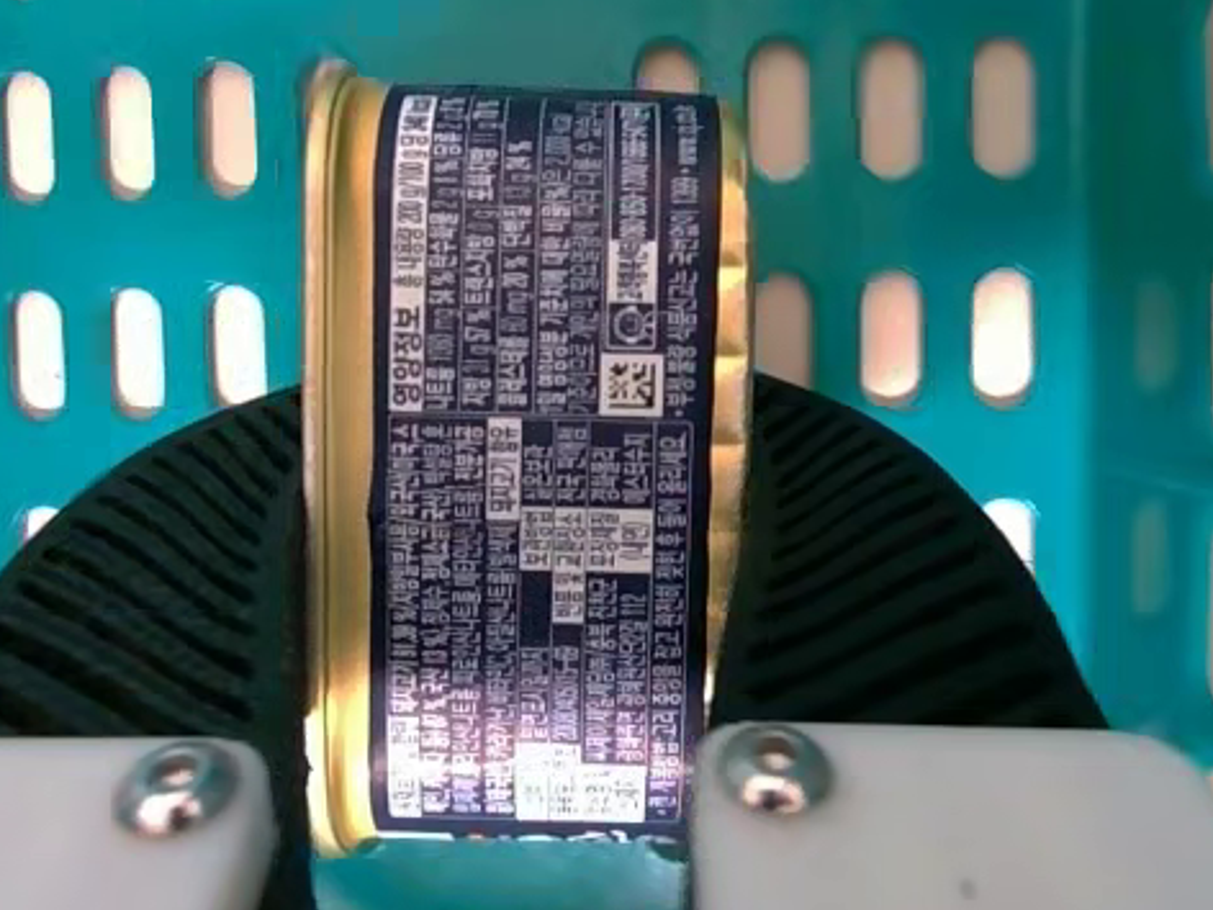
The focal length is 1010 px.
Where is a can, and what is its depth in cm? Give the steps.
Pixel: (528, 379)
Opposite edges: (526, 91), (526, 834)
Apparent size = 834 − 91 = 743 px
Physical size ≈ 8.1 cm
Distance = focal length × physical size / apparent size = 1010 × 8.1 / 743 = 11.0 cm
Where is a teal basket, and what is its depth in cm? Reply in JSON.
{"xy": [1114, 266], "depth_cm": 15.6}
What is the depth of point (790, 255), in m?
0.167
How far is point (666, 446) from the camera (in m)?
0.107
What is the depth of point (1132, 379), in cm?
15.3
